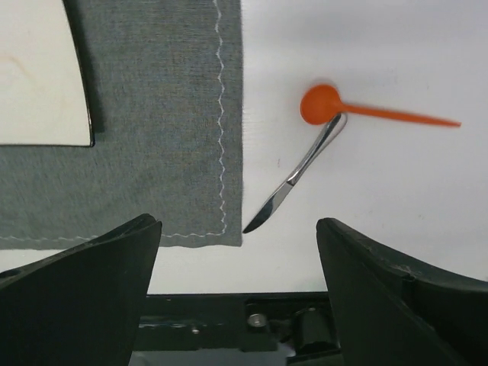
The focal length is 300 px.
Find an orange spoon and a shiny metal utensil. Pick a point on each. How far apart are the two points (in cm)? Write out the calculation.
Orange spoon: pixel (321, 104), depth ~ 29.9 cm
Shiny metal utensil: pixel (338, 122), depth ~ 31.7 cm
Offset across the image ~ 2.7 cm
Depth offset = 31.7 - 29.9 = 1.8 cm
Distance = sqrt(offset across the image**2 + depth offset**2) = sqrt(2.7**2 + 1.8**2) = 3.2 cm
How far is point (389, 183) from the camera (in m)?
0.350
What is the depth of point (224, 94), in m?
0.306
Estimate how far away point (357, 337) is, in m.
0.096
